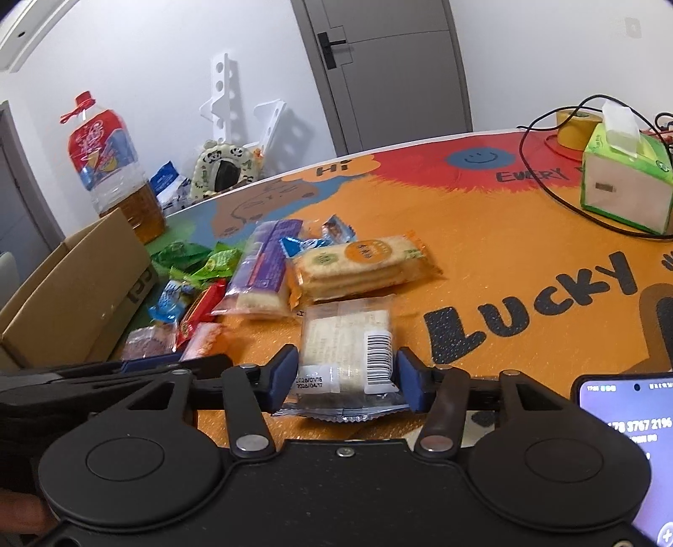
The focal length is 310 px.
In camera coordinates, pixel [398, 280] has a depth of 20 cm.
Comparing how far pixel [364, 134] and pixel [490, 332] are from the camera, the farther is pixel [364, 134].
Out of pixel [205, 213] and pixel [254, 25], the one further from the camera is pixel [254, 25].
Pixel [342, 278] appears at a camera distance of 20 cm.
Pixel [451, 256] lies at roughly 23 cm from the camera.
